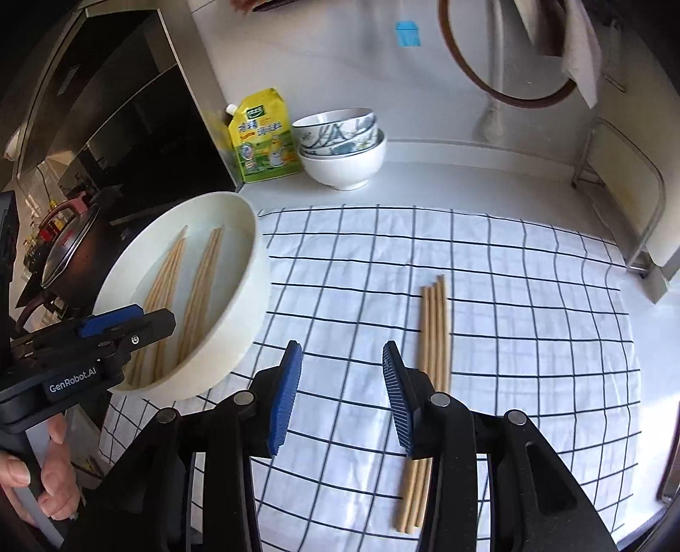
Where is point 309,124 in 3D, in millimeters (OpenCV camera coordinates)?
(-50, -254, 341)

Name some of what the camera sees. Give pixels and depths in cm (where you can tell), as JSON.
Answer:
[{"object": "checked cloth", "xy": [510, 306], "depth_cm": 23.4}, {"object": "white round dish", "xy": [255, 272], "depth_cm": 22.7}, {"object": "yellow seasoning pouch", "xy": [264, 140], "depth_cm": 41.4}, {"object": "lidded pot", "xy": [68, 251]}, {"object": "rack", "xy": [660, 190]}]

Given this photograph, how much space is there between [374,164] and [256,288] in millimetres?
235

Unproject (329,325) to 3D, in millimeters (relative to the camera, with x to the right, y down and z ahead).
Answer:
(-13, 35, 262)

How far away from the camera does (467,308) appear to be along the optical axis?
24.4cm

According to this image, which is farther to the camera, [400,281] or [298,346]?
[400,281]

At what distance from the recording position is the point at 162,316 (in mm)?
140

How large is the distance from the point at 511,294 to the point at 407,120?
1.049ft

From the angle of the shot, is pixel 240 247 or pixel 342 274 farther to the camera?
pixel 240 247

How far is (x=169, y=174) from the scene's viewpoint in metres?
0.437

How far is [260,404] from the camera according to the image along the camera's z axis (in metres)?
0.076

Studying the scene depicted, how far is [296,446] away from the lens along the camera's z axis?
0.198m

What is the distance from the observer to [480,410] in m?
0.187

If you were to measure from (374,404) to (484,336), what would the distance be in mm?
123

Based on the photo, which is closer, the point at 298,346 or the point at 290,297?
the point at 298,346

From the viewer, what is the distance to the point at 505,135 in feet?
1.042

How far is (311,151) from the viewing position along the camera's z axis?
1.051 ft

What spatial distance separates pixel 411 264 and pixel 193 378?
25.1 cm
